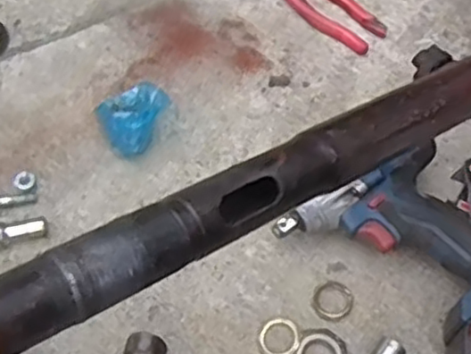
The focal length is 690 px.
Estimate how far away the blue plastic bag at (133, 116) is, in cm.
63.4
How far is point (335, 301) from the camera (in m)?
0.56
